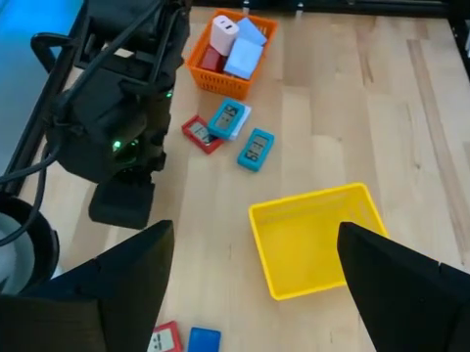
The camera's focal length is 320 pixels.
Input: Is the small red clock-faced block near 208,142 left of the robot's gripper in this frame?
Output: yes
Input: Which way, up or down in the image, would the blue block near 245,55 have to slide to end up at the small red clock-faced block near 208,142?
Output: down
